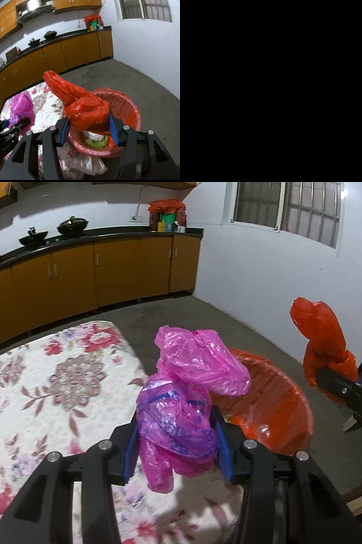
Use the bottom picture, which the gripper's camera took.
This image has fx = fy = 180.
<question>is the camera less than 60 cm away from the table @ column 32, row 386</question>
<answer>Yep.</answer>
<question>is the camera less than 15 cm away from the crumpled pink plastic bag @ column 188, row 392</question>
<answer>Yep.</answer>
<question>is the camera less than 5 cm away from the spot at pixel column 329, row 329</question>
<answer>Nope.</answer>
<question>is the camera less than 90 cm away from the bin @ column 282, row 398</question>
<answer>Yep.</answer>
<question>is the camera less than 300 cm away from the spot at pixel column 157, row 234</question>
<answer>Yep.</answer>
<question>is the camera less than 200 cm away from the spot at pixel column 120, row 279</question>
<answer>Yep.</answer>
